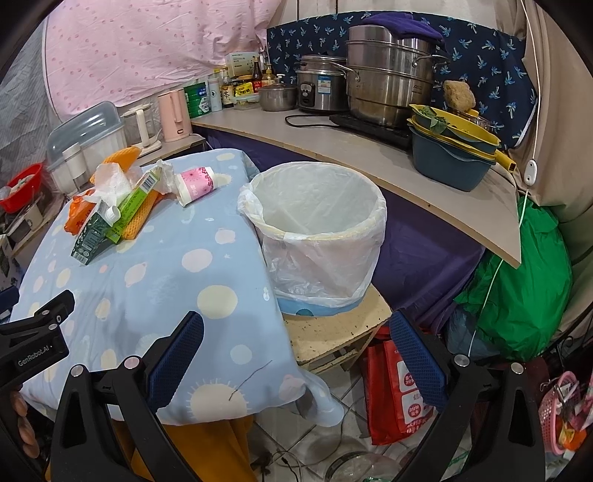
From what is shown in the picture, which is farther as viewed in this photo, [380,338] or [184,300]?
[380,338]

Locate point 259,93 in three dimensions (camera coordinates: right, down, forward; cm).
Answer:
(-17.0, -69.6, 85.1)

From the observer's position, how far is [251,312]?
10.61 inches

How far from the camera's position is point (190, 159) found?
58.1cm

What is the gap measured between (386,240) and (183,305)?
0.527 metres

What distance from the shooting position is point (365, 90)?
50.7cm

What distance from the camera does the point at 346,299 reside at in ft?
1.193

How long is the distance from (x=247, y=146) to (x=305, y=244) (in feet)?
2.162

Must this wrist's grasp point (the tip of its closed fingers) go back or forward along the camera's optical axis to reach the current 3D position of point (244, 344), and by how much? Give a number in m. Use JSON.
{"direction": "forward", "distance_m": 0.109}

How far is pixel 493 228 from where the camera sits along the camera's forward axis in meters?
0.322

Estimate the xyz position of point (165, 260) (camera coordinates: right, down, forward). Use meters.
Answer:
(-0.207, 0.018, 0.317)

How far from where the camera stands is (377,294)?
0.548 metres

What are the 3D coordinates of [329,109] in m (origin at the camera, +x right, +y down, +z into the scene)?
(0.124, -0.550, 0.783)

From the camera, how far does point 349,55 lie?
49.5 cm

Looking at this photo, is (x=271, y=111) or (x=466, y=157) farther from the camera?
(x=271, y=111)

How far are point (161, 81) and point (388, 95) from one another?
107.6cm

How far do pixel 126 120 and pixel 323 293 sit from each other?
1053 mm

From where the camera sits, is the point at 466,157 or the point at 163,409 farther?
the point at 466,157

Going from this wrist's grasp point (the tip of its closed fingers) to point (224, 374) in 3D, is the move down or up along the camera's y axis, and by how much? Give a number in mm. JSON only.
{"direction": "down", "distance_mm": 97}

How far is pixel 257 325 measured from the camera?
0.257m

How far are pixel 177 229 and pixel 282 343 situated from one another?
27.2cm

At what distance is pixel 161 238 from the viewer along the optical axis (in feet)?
1.153

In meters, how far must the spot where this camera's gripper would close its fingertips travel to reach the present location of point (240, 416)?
0.168

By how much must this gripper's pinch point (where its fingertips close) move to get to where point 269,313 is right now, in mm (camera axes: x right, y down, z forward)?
(-35, 41, 141)

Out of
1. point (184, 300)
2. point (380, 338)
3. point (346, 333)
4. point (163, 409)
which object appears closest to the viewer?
point (163, 409)

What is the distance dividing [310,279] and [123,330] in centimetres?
28.8

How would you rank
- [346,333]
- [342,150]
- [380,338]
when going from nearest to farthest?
[346,333]
[342,150]
[380,338]
